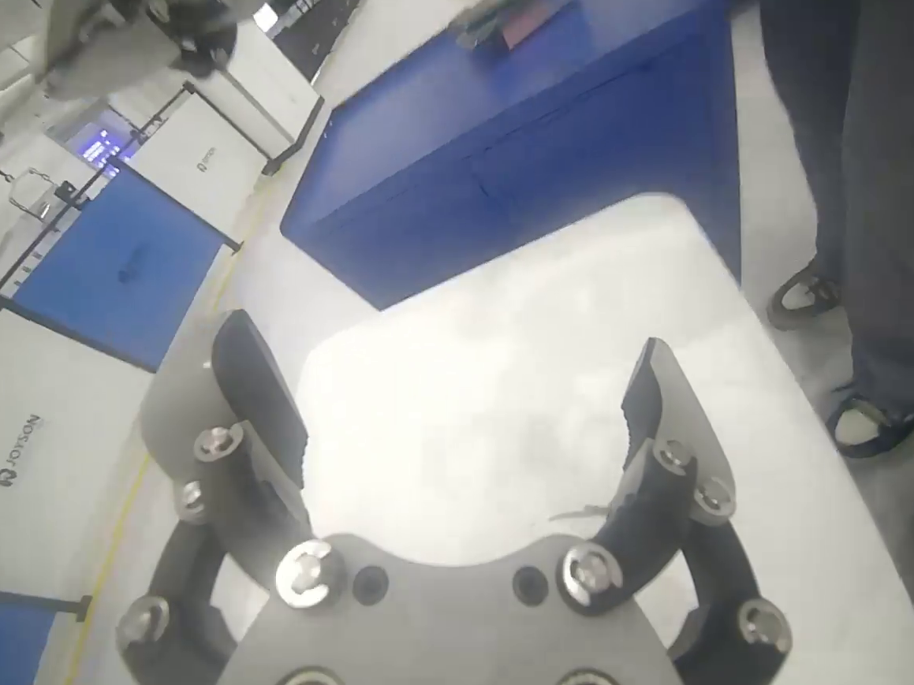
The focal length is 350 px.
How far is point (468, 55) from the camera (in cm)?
51.9
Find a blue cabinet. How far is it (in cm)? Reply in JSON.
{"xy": [519, 113], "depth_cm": 40.2}
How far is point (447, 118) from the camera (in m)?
0.46
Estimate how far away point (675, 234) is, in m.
0.38
